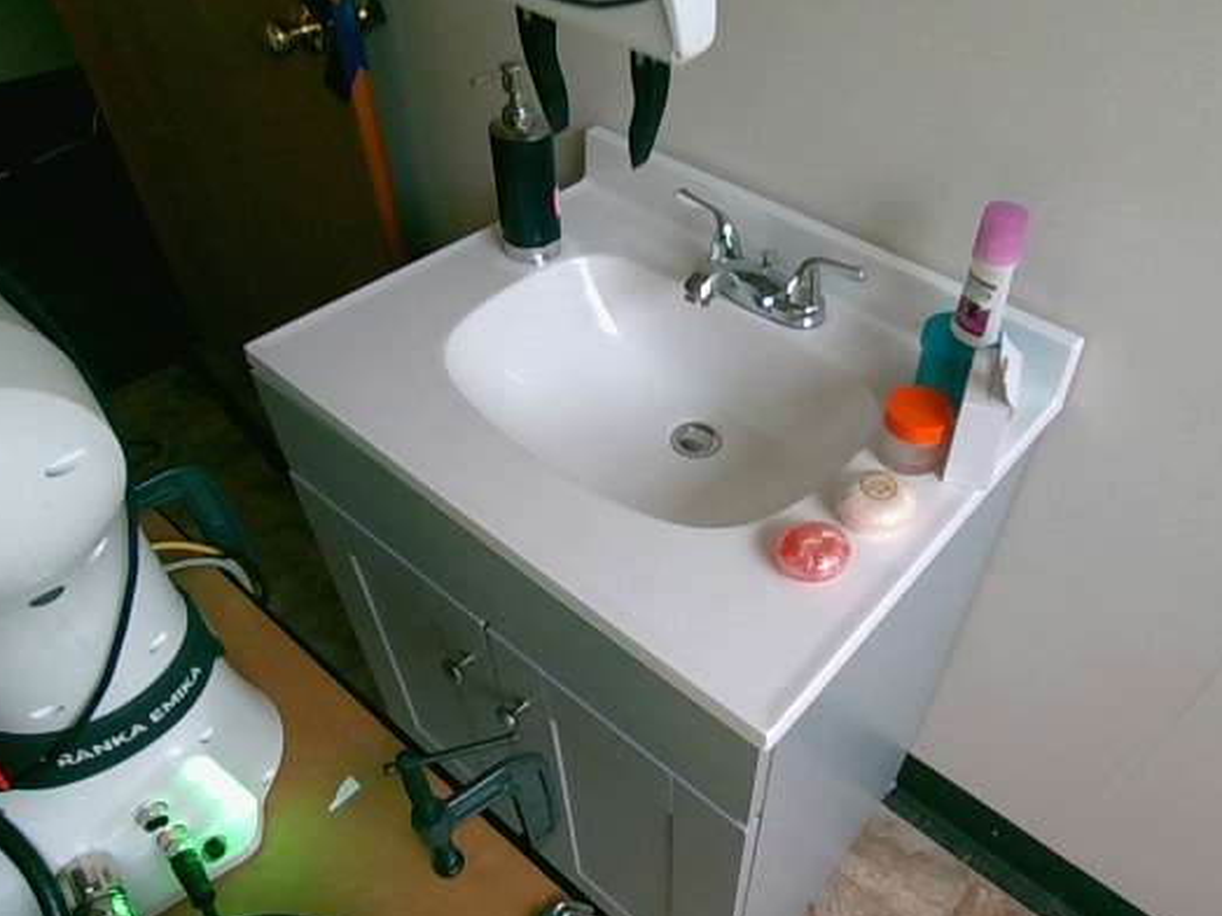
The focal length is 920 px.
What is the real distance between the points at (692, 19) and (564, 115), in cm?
18.3
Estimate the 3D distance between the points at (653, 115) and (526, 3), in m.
0.13
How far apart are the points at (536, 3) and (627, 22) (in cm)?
9.0
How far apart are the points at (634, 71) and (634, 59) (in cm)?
0.9
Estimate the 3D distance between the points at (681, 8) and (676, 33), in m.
0.02
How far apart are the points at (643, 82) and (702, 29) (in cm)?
6.7
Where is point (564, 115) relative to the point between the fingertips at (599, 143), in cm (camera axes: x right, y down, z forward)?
-3.1, -2.6, 0.5
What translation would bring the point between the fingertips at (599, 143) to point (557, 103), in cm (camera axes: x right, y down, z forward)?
-3.5, -3.1, -0.9
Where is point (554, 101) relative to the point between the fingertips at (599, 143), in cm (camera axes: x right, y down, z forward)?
-3.6, -3.1, -1.3
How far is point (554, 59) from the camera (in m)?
0.76
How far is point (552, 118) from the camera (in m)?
0.80
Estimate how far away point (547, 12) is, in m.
0.72
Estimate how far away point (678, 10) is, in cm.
65.1
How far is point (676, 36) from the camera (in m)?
0.67
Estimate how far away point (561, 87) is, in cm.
78.7
